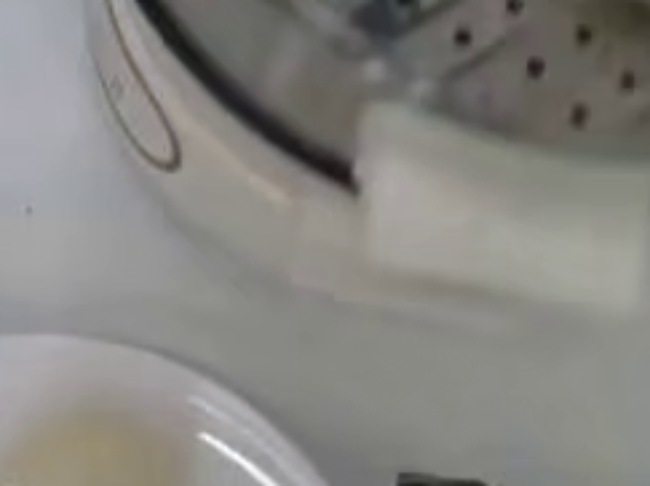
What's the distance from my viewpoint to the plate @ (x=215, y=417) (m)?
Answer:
0.392 m.
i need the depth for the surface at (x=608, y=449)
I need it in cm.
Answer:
47.8 cm.
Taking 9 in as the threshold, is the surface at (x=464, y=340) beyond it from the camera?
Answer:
Yes.
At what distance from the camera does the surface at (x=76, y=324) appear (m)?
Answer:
0.405 m.
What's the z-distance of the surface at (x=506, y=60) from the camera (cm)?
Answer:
32.6 cm.
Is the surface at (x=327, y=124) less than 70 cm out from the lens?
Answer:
Yes.
